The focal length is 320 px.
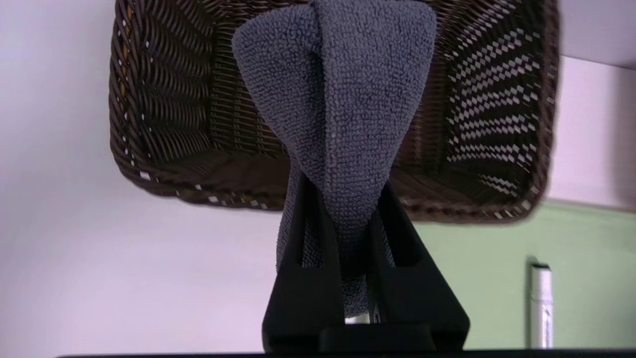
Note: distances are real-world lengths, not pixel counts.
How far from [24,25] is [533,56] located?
438 mm

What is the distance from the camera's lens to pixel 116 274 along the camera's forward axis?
28.4 cm

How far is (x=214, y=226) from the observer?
0.298 m

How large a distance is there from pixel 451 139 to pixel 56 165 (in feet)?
1.211

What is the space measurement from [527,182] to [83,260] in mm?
372

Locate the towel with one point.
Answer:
(338, 114)

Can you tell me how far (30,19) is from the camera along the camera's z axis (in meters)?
0.292

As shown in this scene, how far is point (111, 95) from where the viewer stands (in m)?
0.193

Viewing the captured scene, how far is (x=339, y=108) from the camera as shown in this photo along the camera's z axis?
0.089 m

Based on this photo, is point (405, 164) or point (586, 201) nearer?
point (405, 164)

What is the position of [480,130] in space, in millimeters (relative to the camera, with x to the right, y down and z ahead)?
(145, -45, 283)

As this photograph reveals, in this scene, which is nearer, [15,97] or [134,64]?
[134,64]

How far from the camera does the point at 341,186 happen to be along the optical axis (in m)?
0.097

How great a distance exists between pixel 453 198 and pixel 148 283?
0.271 meters

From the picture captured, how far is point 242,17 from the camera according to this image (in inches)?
11.89

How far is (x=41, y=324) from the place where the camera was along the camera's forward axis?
0.273 m

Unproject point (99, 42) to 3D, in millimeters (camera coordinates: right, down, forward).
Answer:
(-205, -130, 298)
